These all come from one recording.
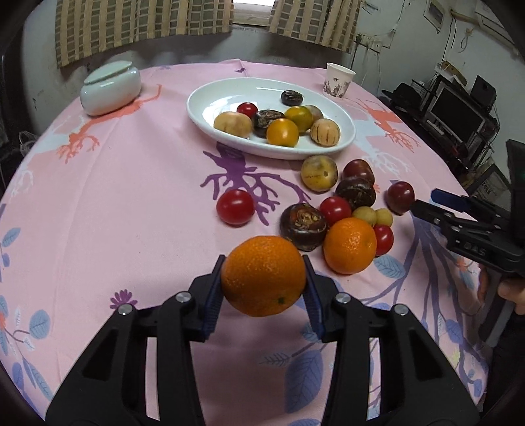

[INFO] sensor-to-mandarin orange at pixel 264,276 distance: 8.7 centimeters
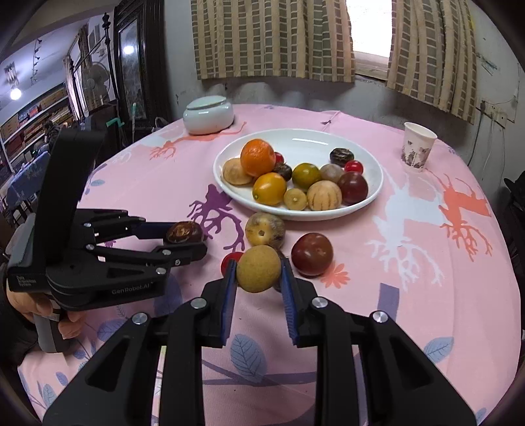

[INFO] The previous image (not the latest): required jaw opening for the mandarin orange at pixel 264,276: 4.2 centimeters
